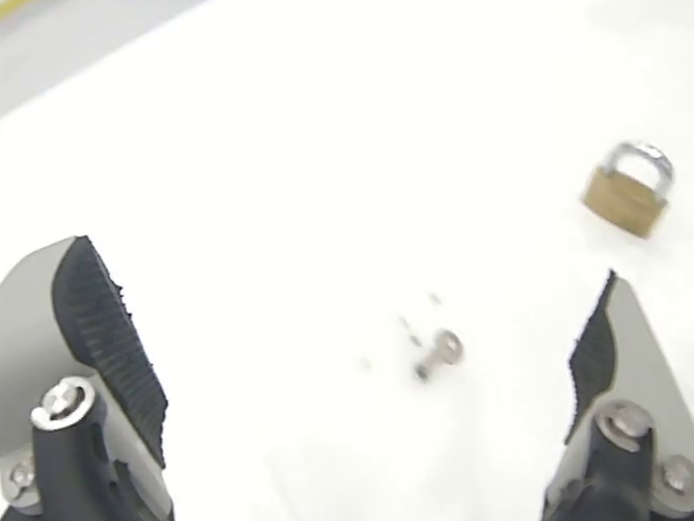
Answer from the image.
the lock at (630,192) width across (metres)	0.04
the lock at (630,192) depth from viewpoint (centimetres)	28
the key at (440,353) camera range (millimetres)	279
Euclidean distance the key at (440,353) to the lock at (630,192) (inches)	6
